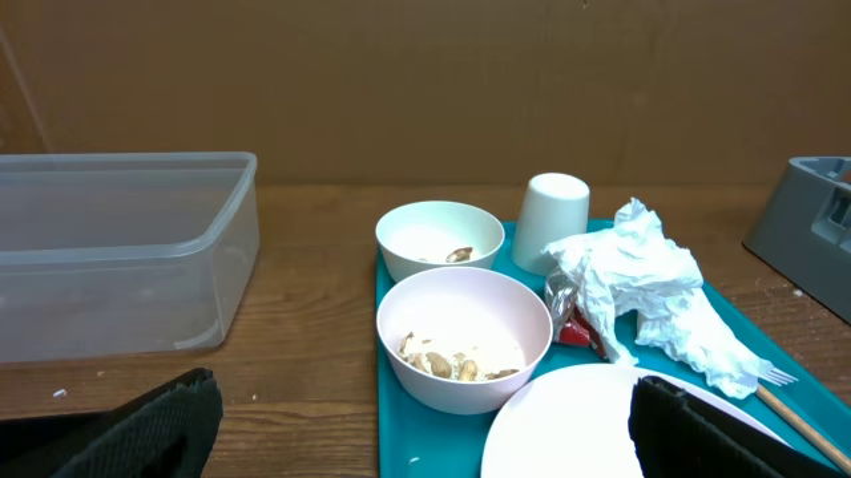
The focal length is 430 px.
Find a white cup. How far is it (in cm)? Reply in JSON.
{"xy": [553, 213], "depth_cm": 39.3}
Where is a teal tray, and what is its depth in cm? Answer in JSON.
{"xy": [423, 433], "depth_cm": 26.8}
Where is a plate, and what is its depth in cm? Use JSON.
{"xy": [560, 432], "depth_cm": 26.4}
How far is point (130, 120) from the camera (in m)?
0.55
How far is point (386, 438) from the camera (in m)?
0.25
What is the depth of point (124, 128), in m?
0.56
